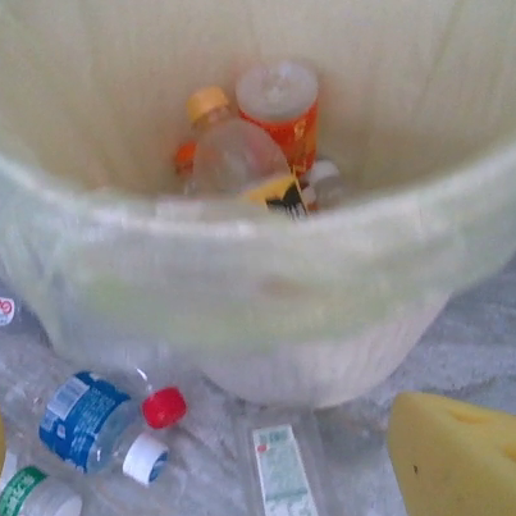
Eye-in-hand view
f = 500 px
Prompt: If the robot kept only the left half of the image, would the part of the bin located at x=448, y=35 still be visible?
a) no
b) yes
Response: a

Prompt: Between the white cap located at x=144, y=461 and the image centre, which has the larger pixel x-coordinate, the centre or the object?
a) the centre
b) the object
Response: a

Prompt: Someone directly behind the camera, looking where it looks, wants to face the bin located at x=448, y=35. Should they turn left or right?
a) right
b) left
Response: a

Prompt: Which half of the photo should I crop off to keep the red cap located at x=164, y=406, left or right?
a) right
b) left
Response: a

